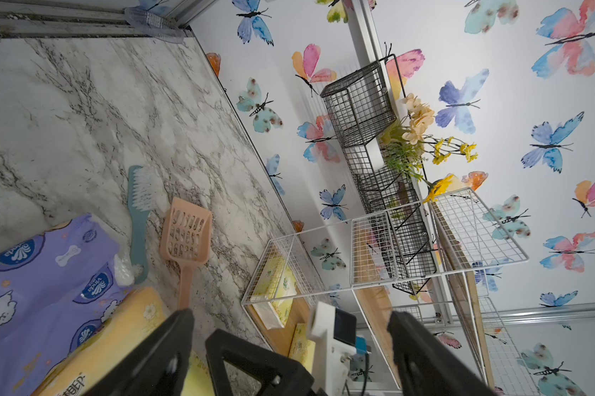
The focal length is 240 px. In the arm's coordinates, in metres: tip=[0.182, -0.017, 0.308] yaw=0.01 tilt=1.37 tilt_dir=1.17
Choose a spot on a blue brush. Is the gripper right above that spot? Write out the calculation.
Blue brush: pixel (139, 191)
Going straight down, the gripper lands at: (8, 353)
Error right in the image ~ 0.057 m
Error up in the image ~ 0.195 m
Image right, in the arm's axes = (cos(yaw), sin(yaw)) = (cos(0.01), sin(0.01)) = (1.000, 0.010)
Image up, in the arm's axes = (-sin(yaw), cos(yaw)) = (-0.010, 1.000)
Move = error right * image right + error up * image up = 0.057 * (1.000, 0.010) + 0.195 * (-0.010, 1.000) = (0.055, 0.196) m
New position = tip + move = (0.182, -0.017) + (0.055, 0.196) = (0.237, 0.179) m
Length of the move = sqrt(0.055**2 + 0.196**2) = 0.204 m
Lined up (within 0.02 m)? 0.204 >= 0.02, so no
